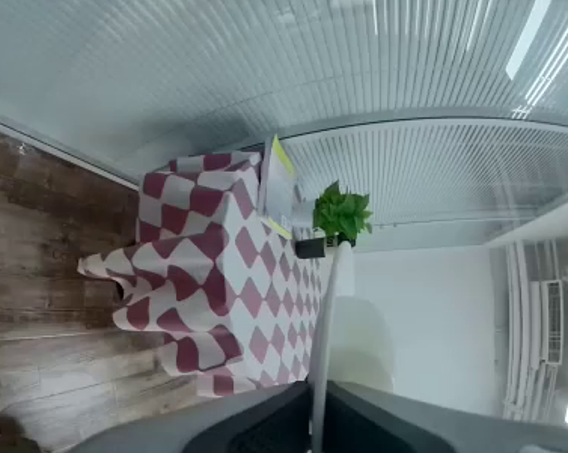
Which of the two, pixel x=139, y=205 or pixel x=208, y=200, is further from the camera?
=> Pixel x=139, y=205
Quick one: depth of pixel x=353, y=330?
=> 4.2 inches
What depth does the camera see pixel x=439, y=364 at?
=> 81.3 inches
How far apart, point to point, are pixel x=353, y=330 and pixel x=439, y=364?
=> 124.4 inches
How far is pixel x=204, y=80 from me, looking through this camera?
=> 22.2 inches
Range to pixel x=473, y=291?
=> 83.8 inches
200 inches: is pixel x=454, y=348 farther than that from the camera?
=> Nope
